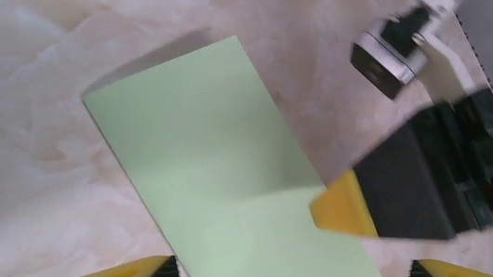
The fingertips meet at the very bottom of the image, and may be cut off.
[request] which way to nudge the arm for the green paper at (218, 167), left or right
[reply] Left
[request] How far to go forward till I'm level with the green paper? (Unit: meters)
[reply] Approximately 0.129 m
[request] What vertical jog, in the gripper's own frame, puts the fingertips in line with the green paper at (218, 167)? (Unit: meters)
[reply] 0.042 m down
